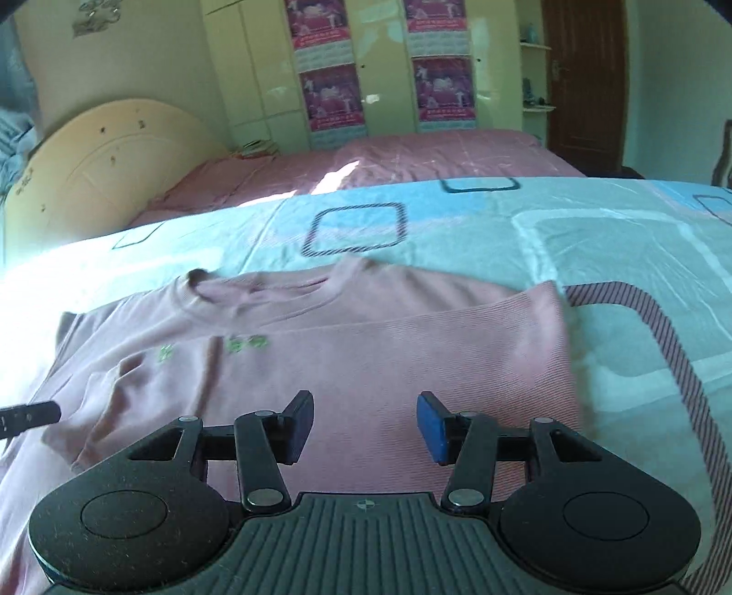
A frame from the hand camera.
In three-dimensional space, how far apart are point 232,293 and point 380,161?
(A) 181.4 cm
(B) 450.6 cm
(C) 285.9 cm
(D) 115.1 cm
D
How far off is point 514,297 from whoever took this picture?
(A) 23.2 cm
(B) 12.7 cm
A
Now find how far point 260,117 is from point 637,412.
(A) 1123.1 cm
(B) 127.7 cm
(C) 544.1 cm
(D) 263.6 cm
D
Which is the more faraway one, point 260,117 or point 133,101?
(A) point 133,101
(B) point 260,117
B
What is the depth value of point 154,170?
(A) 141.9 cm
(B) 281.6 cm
A
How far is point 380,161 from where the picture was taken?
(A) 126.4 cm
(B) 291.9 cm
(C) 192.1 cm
A
